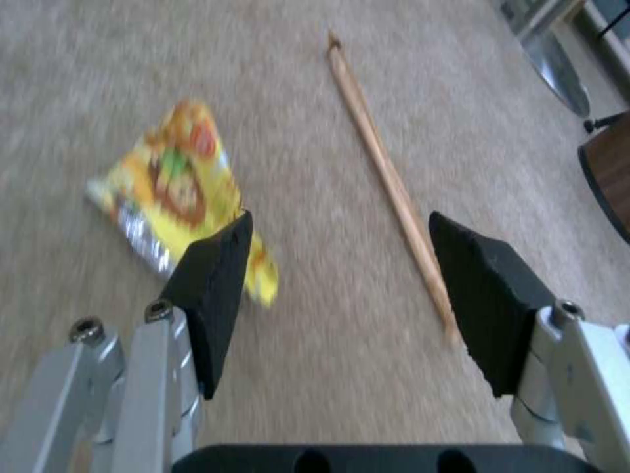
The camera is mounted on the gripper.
[request] Which object, the spot at (348, 79) or the spot at (426, 316), has more distance to the camera?
A: the spot at (348, 79)
B: the spot at (426, 316)
[reply] A
[request] what is distance of the spot at (223, 326) to the camera
A: 141 millimeters
B: 96 millimeters
[reply] B
[request] What is the Euclidean distance between the spot at (467, 380) and the spot at (348, 79)?
A: 1227 millimeters
B: 428 millimeters
C: 725 millimeters
D: 253 millimeters
[reply] D
[request] distance from camera to the spot at (256, 207)?
A: 32 millimeters
B: 63 millimeters
C: 242 millimeters
D: 123 millimeters
[reply] C
[request] How far is the spot at (545, 227) beyond the spot at (467, 380) as seen from the camera?
A: 124 millimeters
B: 215 millimeters
C: 72 millimeters
D: 42 millimeters
[reply] B
